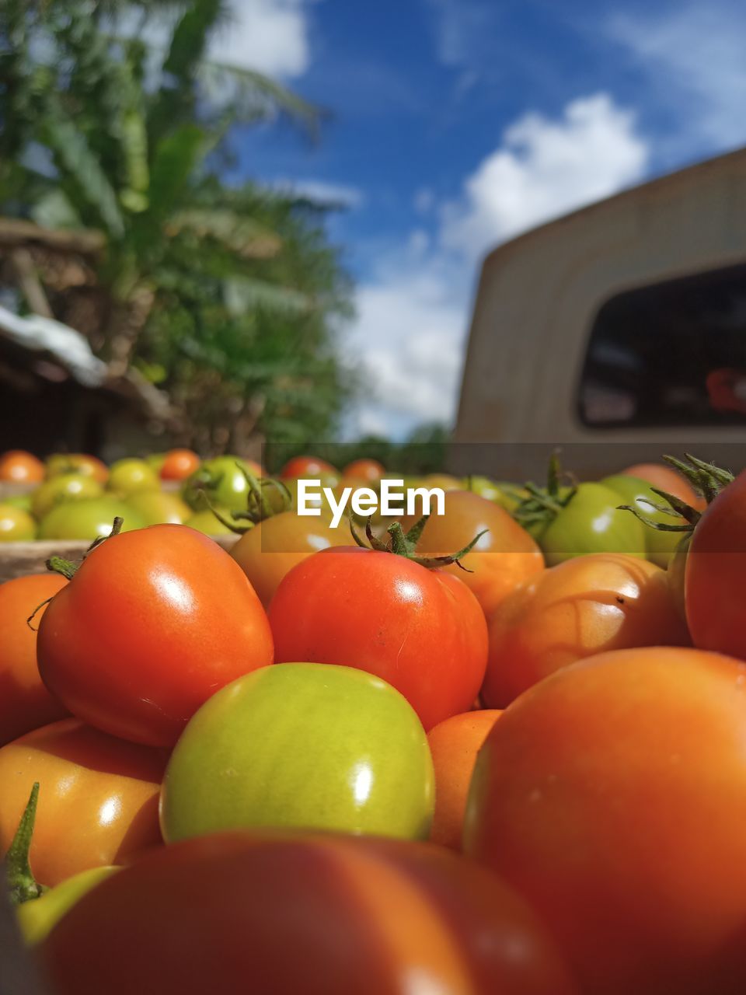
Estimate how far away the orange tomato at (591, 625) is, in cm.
22.5
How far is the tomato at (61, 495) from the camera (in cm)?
58.2
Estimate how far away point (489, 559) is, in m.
0.304
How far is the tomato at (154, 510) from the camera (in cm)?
48.7
